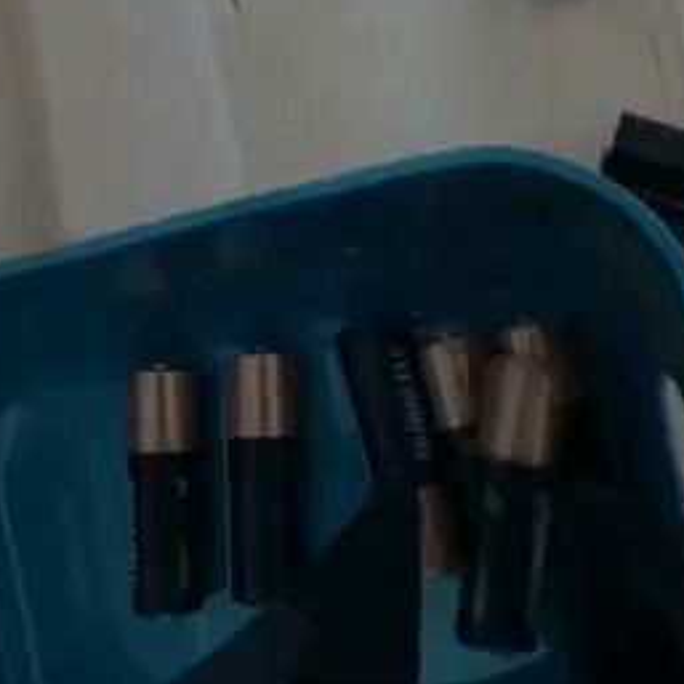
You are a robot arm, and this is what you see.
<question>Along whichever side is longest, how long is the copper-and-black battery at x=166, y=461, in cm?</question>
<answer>4.8 cm</answer>
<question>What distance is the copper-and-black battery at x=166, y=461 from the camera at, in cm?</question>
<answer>16.9 cm</answer>
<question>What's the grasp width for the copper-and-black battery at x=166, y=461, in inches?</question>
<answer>0.6 in</answer>
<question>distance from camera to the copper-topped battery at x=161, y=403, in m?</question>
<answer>0.169 m</answer>
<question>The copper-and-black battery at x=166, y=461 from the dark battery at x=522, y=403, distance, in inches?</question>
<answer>2.7 in</answer>
